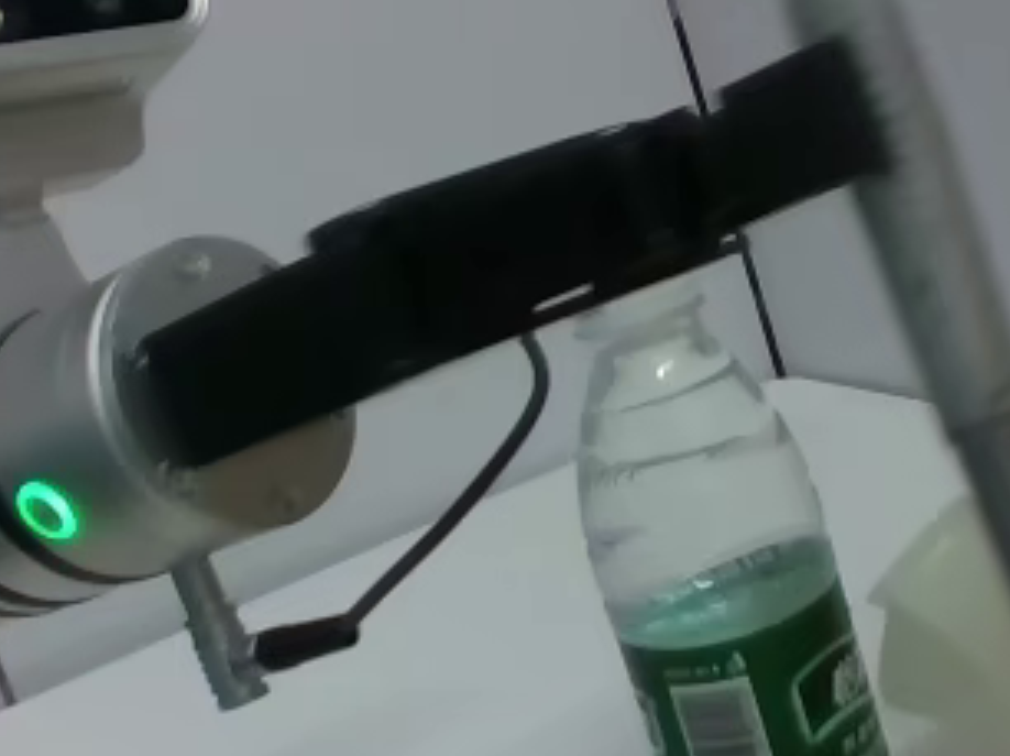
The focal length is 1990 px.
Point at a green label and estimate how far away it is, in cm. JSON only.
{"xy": [760, 724], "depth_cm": 49.1}
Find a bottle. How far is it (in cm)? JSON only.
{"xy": [701, 513], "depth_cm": 48.4}
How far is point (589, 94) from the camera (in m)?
0.96
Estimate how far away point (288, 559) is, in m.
0.94
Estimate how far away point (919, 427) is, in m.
0.86
